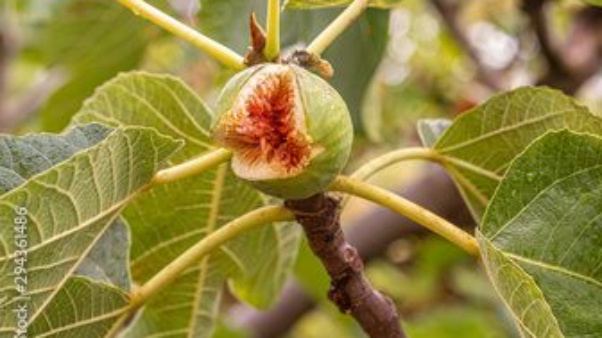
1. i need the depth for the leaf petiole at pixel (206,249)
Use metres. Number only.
0.408
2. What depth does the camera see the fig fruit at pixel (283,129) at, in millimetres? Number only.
371
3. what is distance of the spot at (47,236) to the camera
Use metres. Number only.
0.377
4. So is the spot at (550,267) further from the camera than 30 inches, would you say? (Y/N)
N
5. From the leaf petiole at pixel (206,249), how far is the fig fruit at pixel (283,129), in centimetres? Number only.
6.2
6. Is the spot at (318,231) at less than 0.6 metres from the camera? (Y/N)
Y
